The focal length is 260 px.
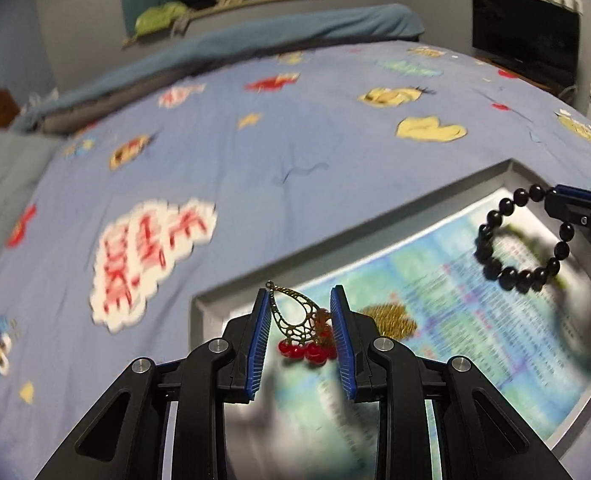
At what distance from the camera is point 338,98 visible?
39.4cm

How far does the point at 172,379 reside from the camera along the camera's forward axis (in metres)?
0.064

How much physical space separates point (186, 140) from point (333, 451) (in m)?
0.437

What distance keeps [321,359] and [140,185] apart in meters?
0.323

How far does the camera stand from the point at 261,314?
0.315 ft

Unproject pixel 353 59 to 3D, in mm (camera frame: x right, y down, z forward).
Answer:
(162, -511, 598)

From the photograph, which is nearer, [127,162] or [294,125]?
[294,125]

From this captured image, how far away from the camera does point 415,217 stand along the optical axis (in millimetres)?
175

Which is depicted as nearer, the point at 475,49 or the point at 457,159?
the point at 457,159

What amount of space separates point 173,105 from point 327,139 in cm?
47.4

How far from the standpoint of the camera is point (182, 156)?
34.3 cm

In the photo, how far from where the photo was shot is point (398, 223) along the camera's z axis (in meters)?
0.172

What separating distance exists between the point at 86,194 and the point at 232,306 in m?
0.376

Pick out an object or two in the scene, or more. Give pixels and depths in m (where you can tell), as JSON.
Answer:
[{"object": "grey tray", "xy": [345, 266], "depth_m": 0.179}, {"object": "brass filigree earring", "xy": [298, 319]}, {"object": "black bead bracelet", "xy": [518, 240]}]

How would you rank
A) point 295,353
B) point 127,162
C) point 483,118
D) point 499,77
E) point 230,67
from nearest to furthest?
point 295,353 < point 483,118 < point 127,162 < point 499,77 < point 230,67

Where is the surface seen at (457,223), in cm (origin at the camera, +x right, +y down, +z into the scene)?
(13.2, -1.2, 18.3)

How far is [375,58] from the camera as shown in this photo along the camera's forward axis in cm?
58.6

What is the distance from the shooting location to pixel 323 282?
0.176 m
